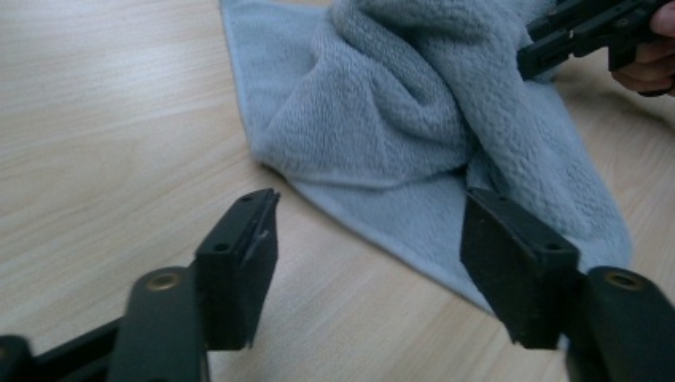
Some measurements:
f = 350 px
Please report the distance between the lens and the spot at <210, 207>. Give it in mm. 155 mm.
In this photo, does the spot at <174, 258> lie less than 60 mm from the point the shot was taken from? (yes/no) No.
Need depth of the spot at <150, 167> from the camera. Give it in mm. 159 mm.
Report the depth value at the spot at <457, 261>. Give it in mm. 168 mm.
distance camera the spot at <394, 358>
Give it in mm. 137 mm.
